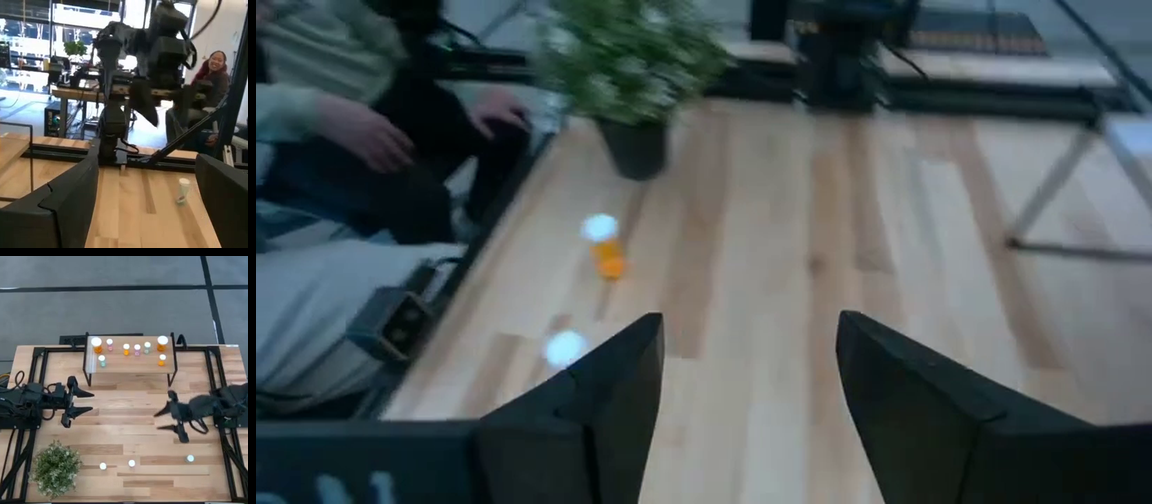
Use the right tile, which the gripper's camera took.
Question: fingers to the green potted plant near [629, 63] how far
Roughly is fine.
Answer: 342 millimeters.

Question: For alignment with the orange bottle near [606, 246], would you move the gripper left or right?
Answer: Left.

Question: What advance is still needed to bring the fingertips level with the orange bottle near [606, 246]? Roughly is fine.
Answer: 279 millimeters.

